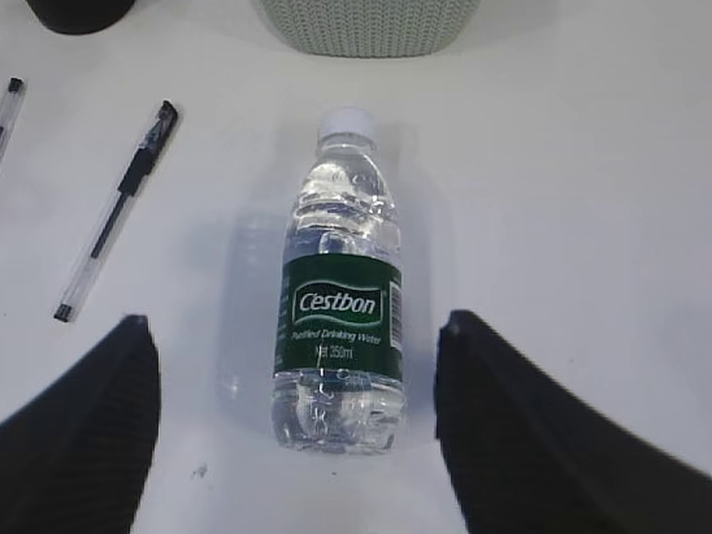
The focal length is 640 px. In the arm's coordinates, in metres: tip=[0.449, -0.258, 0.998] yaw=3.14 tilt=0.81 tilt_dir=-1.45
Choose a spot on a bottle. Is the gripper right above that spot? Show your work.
Bottle: at (338, 374)
Going straight down, the gripper lands at: (334, 396)
Gap right in the image ≈ 0.002 m
Gap up in the image ≈ 0.008 m
Image right, in the arm's axes = (cos(yaw), sin(yaw)) = (cos(3.14), sin(3.14)) = (-1.000, 0.002)
Image up, in the arm's axes = (-sin(yaw), cos(yaw)) = (-0.002, -1.000)
Move = gap right × image right + gap up × image up = 0.002 × (-1.000, 0.002) + 0.008 × (-0.002, -1.000) = (-0.002, -0.008) m
Target = tip + move = (0.449, -0.258) + (-0.002, -0.008) = (0.447, -0.266) m
Length of the move = √((-0.002)² + (-0.008)²) = 0.008 m
Lined up (within 0.02 m)? 0.008 < 0.02, so yes
